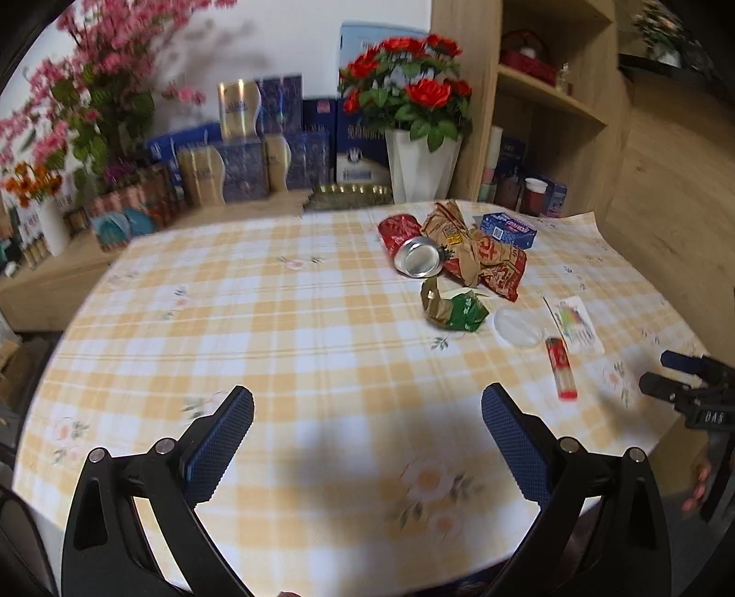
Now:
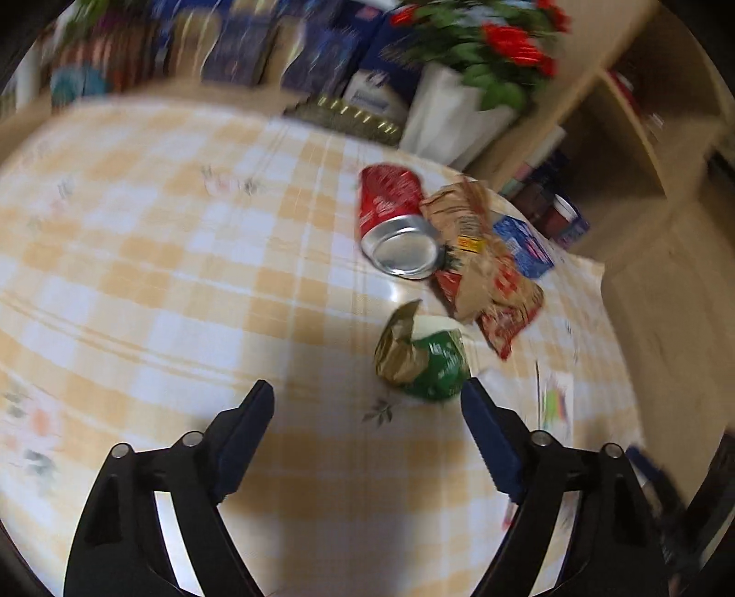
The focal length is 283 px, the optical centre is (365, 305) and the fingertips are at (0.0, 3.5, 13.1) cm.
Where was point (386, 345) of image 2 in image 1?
[426, 303]
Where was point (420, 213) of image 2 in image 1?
[420, 235]
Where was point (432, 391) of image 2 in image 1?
[467, 326]
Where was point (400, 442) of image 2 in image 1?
[458, 356]
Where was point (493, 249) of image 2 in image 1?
[470, 236]
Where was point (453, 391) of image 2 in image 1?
[479, 321]
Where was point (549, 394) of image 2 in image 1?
[562, 312]
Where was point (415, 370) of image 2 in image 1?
[448, 309]
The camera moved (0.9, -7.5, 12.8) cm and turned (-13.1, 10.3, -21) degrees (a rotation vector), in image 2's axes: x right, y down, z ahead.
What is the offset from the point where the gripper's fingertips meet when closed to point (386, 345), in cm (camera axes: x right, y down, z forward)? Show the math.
Same point in image 1: (426, 303)
Lens distortion: small
Without the rotation = (426, 303) rotated by (13.1, -10.3, 21) degrees = (384, 252)
Shift in y = 252 − 345 = -93 px
Pixels from centre = 252 − 305 = -53 px
Depth = (focal length × move down − pixels from centre × move ahead) ÷ shift = (283 × (-7.5) − (-53) × 12.8) ÷ (-93) = (-2122.5 − (-678.4)) ÷ (-93) = -1444.1 ÷ (-93) = 15.5 cm
Right of the camera = (x − centre x) × depth ÷ focal length = (386 − 365) × 15.5 ÷ 283 = 1.2 cm
Down from the camera = (y − centre y) × depth ÷ focal length = (345 − 305) × 15.5 ÷ 283 = 2.2 cm
Offset = (right, down, depth) − fingertips = (1.2, 2.2, 15.5) − (0.0, 3.5, 13.1) = (1.2, -1.3, 2.4) cm
Between the fingers? no
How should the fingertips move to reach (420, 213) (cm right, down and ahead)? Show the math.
Same point in image 1: (420, 235)
Lens distortion: too large to triangulate
Depth ≈ 20.3 cm
Right of the camera ≈ 4.2 cm
Down from the camera ≈ -7.0 cm
Offset = (right, down, depth) − fingertips = (4.2, -7.0, 20.3) − (0.0, 3.5, 13.1) = (4.2, -10.5, 7.2) cm
Between the fingers? no
